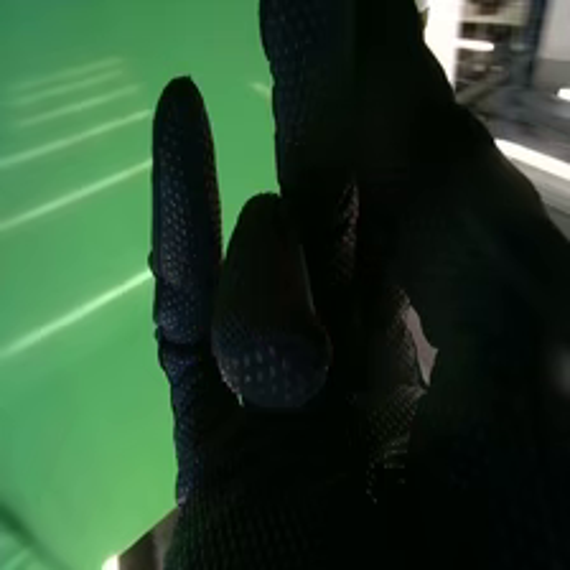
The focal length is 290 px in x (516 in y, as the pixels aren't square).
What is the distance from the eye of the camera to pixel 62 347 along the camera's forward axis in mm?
712

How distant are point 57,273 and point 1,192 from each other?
132mm

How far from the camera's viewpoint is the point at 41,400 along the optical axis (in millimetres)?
718

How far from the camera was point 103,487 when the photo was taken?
84.4 cm

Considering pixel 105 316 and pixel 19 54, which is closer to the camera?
pixel 19 54

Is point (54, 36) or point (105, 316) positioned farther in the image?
point (105, 316)

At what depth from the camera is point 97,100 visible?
2.021 ft

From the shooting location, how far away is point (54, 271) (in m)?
0.67

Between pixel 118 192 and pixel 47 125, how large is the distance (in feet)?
0.48

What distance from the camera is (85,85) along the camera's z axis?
60.1 cm

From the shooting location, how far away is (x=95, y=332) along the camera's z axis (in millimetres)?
740

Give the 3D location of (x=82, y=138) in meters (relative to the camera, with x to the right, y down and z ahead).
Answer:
(-0.449, -0.177, 0.624)

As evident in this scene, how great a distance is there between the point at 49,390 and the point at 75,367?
63 millimetres

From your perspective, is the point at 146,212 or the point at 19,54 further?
the point at 146,212

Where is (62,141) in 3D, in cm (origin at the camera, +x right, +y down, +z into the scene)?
(-48.2, -16.9, 60.8)

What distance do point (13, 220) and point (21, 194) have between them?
0.04m

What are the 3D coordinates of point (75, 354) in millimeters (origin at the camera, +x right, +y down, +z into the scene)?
(-545, 105, 730)

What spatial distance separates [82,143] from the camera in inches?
24.67

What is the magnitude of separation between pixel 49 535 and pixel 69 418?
21.5 centimetres

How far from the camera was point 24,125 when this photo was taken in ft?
1.89

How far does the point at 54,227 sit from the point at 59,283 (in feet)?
0.26
